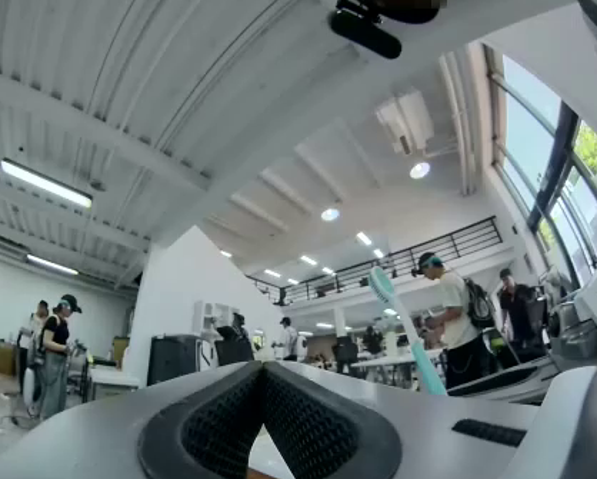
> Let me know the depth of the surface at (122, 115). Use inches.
~52.3in.
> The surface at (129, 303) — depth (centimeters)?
~409.3cm.
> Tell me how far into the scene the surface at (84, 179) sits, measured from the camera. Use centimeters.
~173.3cm.
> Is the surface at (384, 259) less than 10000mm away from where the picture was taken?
Yes.
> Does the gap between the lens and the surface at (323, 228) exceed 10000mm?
No.
